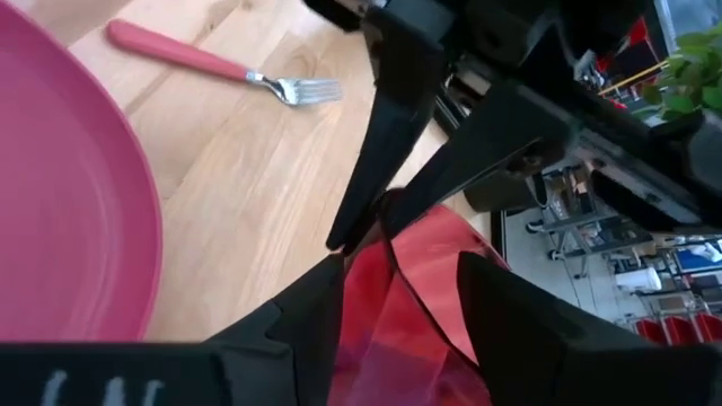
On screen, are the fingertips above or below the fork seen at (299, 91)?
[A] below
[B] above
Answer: A
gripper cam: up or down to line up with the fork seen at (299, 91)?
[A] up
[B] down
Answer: A
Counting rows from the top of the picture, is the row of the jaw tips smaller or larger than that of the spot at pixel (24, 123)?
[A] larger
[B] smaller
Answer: A
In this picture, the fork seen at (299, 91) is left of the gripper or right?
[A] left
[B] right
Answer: A
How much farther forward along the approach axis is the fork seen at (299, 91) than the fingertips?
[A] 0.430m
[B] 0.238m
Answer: B
